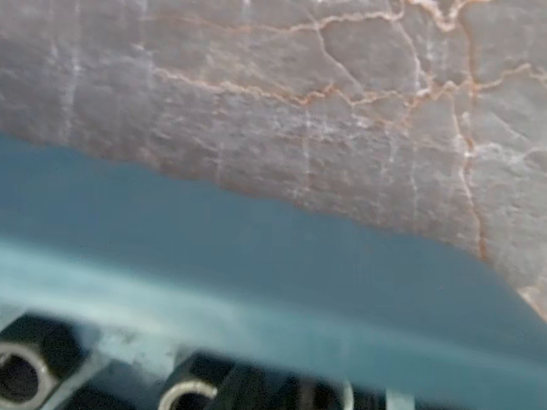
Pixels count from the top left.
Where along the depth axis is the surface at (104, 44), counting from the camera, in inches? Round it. About 4 in
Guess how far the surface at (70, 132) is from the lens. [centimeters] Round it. About 10 cm
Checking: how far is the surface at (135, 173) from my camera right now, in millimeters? About 101 mm
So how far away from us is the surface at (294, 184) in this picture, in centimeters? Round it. About 10 cm
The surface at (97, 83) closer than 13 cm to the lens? Yes
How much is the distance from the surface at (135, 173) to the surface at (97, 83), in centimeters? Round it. About 2 cm
